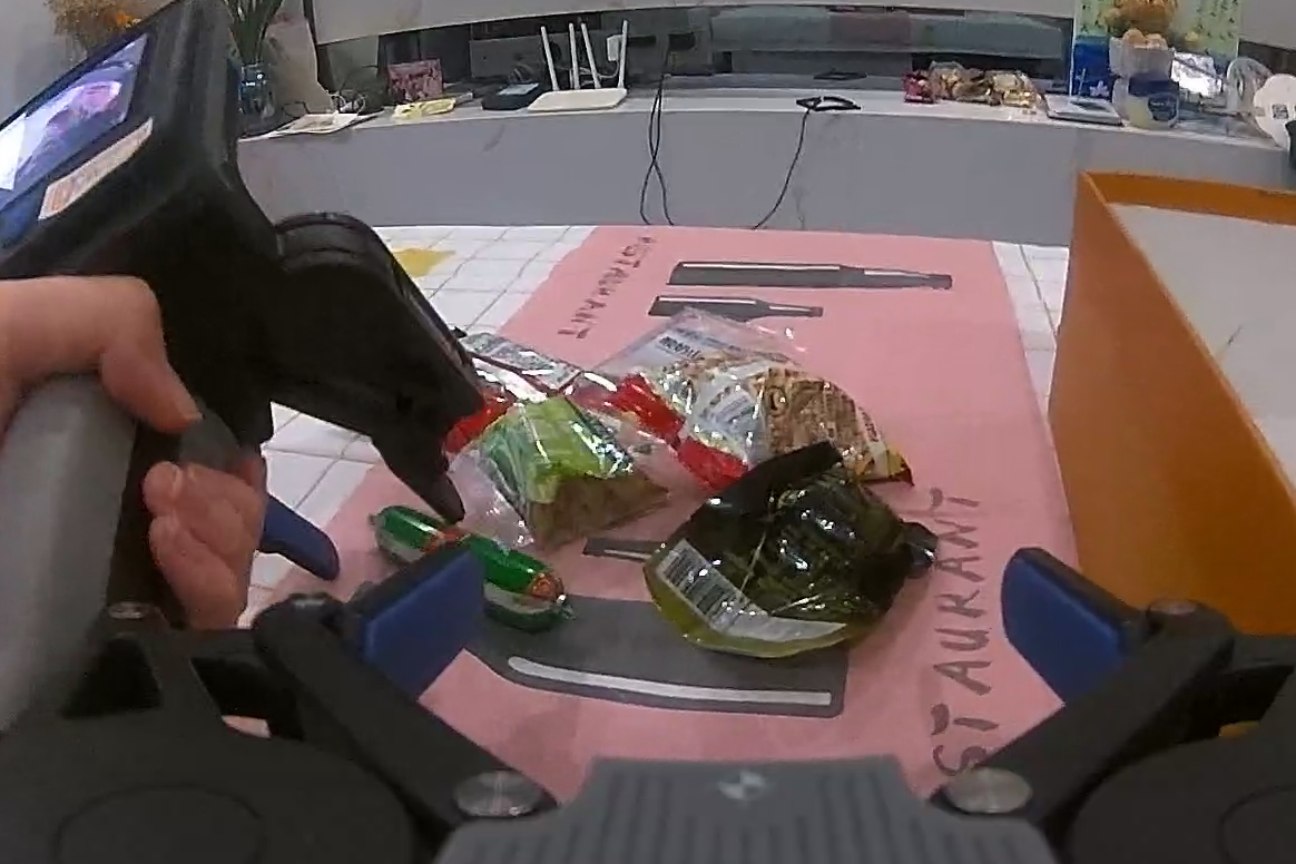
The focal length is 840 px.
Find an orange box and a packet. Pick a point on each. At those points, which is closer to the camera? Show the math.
Orange box: pixel (1293, 391), depth ≈ 33.4 cm
Packet: pixel (792, 561), depth ≈ 25.9 cm
Comparison: 25.9 < 33.4
Closer to the camera: packet
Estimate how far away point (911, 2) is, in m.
1.590
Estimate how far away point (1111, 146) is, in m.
1.399
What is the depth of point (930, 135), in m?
1.457
